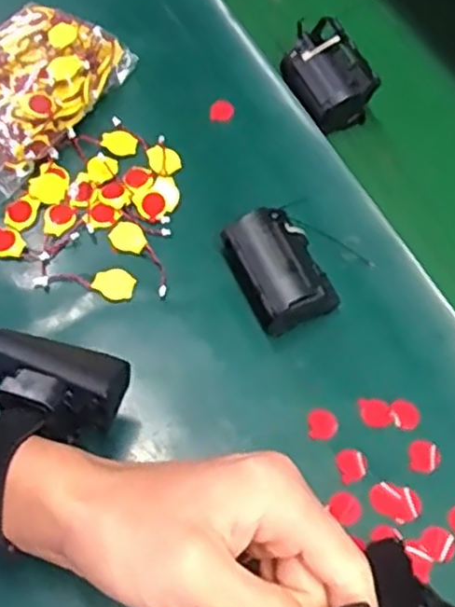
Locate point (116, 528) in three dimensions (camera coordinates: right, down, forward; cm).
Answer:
(-4.2, 8.4, 27.4)

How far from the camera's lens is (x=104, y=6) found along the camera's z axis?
0.537m

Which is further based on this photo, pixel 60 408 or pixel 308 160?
pixel 308 160

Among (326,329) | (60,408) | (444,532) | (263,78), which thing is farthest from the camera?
(263,78)

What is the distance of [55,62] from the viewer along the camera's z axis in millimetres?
453

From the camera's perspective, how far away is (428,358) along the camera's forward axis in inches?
16.70

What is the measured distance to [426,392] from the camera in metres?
0.416

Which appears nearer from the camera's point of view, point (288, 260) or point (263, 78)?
point (288, 260)

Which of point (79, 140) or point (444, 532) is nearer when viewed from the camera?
point (444, 532)

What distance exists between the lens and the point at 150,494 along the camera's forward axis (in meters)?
0.280

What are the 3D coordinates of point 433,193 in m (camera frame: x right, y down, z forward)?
(0.152, -0.082, 0.534)

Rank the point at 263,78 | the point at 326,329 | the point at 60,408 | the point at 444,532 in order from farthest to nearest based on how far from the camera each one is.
the point at 263,78 > the point at 326,329 > the point at 444,532 > the point at 60,408

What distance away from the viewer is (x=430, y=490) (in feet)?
1.301

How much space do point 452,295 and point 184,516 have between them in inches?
10.60

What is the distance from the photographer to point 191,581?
262 millimetres

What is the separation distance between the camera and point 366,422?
407mm

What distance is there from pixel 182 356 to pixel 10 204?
0.484 feet

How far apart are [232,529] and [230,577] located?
1.7 cm

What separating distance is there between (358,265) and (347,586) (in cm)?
21.2

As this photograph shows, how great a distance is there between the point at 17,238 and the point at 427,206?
0.967 feet

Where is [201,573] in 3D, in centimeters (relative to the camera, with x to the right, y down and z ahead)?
(-1.0, 9.5, 26.2)

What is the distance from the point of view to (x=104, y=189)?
0.450 metres

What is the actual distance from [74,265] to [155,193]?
0.230 ft
